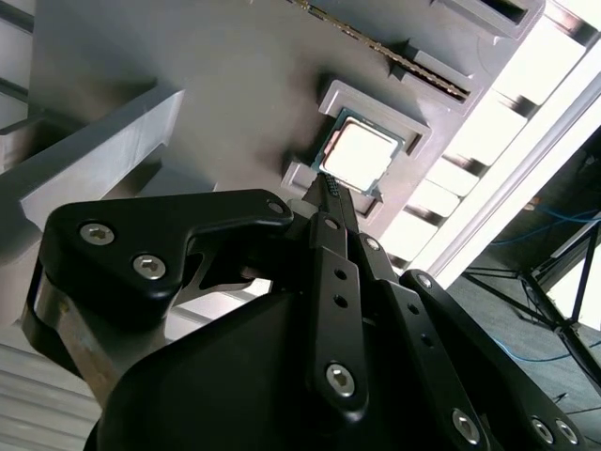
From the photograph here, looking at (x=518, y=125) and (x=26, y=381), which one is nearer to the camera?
(x=518, y=125)

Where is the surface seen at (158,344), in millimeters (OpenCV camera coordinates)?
(-28, 24, 74)

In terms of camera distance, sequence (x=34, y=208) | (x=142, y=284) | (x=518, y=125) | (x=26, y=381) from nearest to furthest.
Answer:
(x=142, y=284), (x=34, y=208), (x=518, y=125), (x=26, y=381)

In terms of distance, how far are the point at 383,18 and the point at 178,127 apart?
0.120m

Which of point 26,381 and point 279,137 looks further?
point 26,381

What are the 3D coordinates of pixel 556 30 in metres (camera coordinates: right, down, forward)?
(0.126, -0.094, 0.180)

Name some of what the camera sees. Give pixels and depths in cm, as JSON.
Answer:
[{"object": "grey fixture plate", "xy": [236, 85], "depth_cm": 19.4}, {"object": "cpu", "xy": [362, 155], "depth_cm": 19.6}, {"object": "raised square holder", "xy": [376, 105], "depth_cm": 18.5}]

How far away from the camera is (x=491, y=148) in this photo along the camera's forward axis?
21.3 cm

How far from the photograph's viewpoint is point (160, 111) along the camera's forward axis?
0.180 meters

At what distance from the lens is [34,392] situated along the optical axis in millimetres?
358

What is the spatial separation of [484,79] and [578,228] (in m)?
1.273

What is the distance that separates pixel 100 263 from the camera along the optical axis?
0.070 meters

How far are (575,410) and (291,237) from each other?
7.437 feet

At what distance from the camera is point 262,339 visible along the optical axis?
7.5 centimetres

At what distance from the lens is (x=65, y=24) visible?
0.598 ft

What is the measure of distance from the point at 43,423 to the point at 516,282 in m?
1.345

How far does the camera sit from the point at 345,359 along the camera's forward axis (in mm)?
70

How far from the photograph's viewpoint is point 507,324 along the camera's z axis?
144.4 cm
